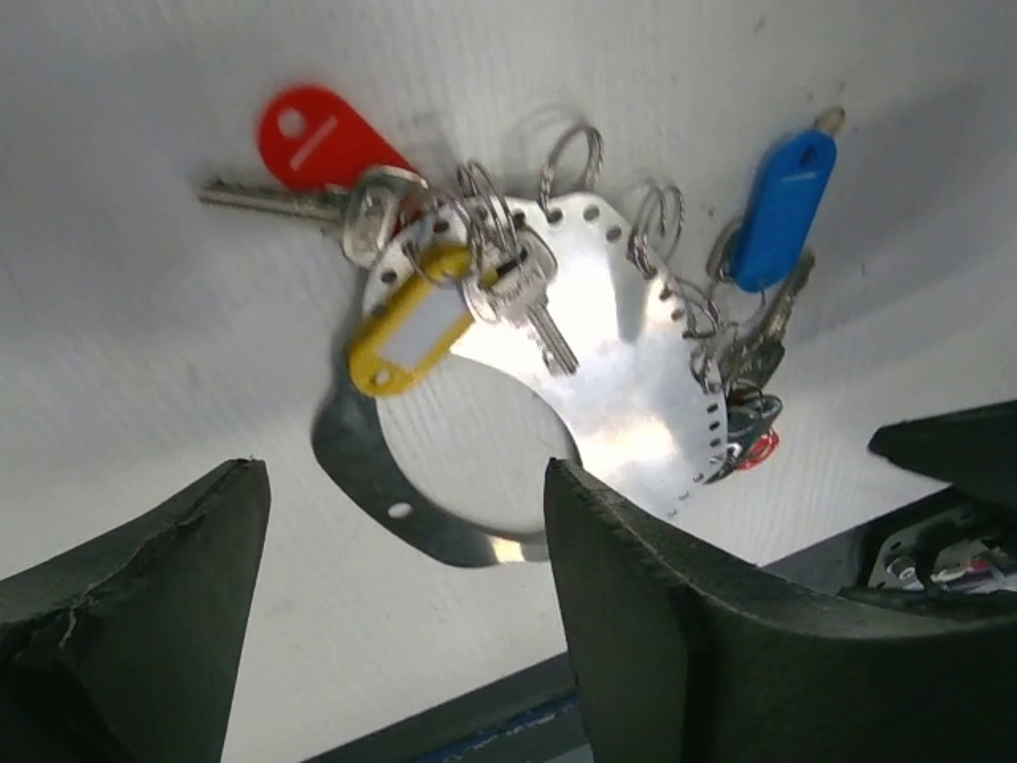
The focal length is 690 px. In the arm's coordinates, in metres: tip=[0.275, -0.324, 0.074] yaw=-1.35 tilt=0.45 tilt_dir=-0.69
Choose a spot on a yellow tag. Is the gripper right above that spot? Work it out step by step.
Yellow tag: at (412, 333)
Spot straight below the gripper: (343, 364)
Offset right in the image ≈ 0.018 m
Offset up in the image ≈ 0.007 m
Image right, in the arm's axes = (cos(yaw), sin(yaw)) = (cos(-1.35), sin(-1.35)) = (0.219, -0.976)
Image up, in the arm's axes = (-sin(yaw), cos(yaw)) = (0.976, 0.219)
Move = offset right * image right + offset up * image up = 0.018 * (0.219, -0.976) + 0.007 * (0.976, 0.219) = (0.011, -0.016) m
Goal = tip + move = (0.275, -0.324) + (0.011, -0.016) = (0.286, -0.340) m
Distance to move = sqrt(0.011^2 + (-0.016)^2) = 0.019 m
Lined up (within 0.02 m)? 0.019 < 0.02, so yes
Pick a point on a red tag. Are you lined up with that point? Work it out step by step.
Red tag: at (323, 143)
Spot straight below the gripper: (343, 364)
Offset right in the image ≈ -0.001 m
Offset up in the image ≈ 0.058 m
Image right, in the arm's axes = (cos(yaw), sin(yaw)) = (cos(-1.35), sin(-1.35)) = (0.219, -0.976)
Image up, in the arm's axes = (-sin(yaw), cos(yaw)) = (0.976, 0.219)
Move = offset right * image right + offset up * image up = -0.001 * (0.219, -0.976) + 0.058 * (0.976, 0.219) = (0.056, 0.014) m
Goal = tip + move = (0.275, -0.324) + (0.056, 0.014) = (0.331, -0.310) m
Distance to move = sqrt(0.056^2 + 0.014^2) = 0.058 m
Lined up (within 0.02 m)? 0.058 >= 0.02, so no
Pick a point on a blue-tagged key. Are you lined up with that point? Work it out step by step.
Blue-tagged key: at (795, 174)
Spot straight below the gripper: (343, 364)
Offset right in the image ≈ 0.126 m
Offset up in the image ≈ 0.041 m
Image right, in the arm's axes = (cos(yaw), sin(yaw)) = (cos(-1.35), sin(-1.35)) = (0.219, -0.976)
Image up, in the arm's axes = (-sin(yaw), cos(yaw)) = (0.976, 0.219)
Move = offset right * image right + offset up * image up = 0.126 * (0.219, -0.976) + 0.041 * (0.976, 0.219) = (0.068, -0.114) m
Goal = tip + move = (0.275, -0.324) + (0.068, -0.114) = (0.343, -0.438) m
Distance to move = sqrt(0.068^2 + (-0.114)^2) = 0.133 m
Lined up (within 0.02 m)? 0.133 >= 0.02, so no
